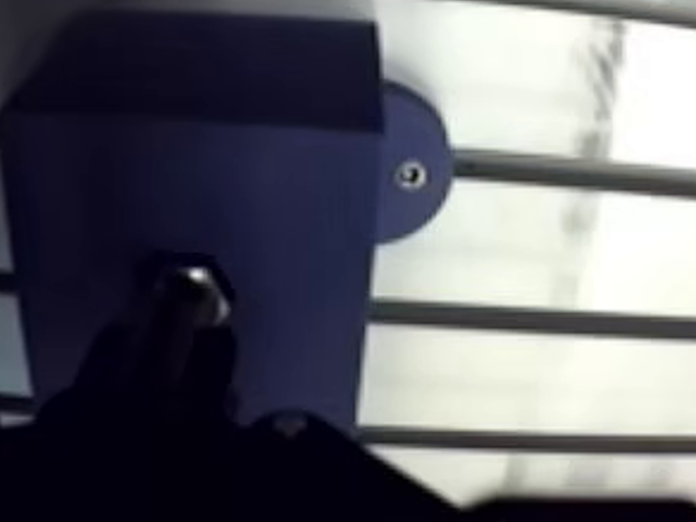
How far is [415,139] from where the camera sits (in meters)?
0.232

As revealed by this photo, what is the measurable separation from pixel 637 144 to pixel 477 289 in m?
0.063

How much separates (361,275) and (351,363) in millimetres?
22

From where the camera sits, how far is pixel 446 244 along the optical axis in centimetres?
25.7

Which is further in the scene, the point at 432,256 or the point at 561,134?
the point at 432,256

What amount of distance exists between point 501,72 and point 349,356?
88 millimetres

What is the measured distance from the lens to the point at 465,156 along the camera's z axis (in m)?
0.248

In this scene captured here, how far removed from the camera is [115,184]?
170 mm

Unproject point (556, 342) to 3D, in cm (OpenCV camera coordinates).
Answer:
(6.4, 2.5, 27.6)

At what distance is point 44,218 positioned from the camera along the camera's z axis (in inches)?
6.84

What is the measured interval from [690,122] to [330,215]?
0.119 meters

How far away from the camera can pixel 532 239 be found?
256mm

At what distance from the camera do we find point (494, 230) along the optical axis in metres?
0.255

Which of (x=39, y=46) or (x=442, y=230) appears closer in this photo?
(x=39, y=46)

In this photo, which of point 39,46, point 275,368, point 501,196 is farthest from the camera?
point 501,196

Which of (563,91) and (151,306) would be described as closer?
(151,306)

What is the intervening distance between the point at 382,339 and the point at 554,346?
2.10 inches

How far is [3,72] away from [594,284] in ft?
0.587

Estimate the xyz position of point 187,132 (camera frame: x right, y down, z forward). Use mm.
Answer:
(-29, -24, 165)

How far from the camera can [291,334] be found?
0.615 feet

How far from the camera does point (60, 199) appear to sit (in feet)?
0.563

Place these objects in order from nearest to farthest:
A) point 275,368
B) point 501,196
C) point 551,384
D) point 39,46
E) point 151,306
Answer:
point 151,306, point 275,368, point 39,46, point 501,196, point 551,384

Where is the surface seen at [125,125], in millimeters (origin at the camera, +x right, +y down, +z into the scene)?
(-41, -25, 164)
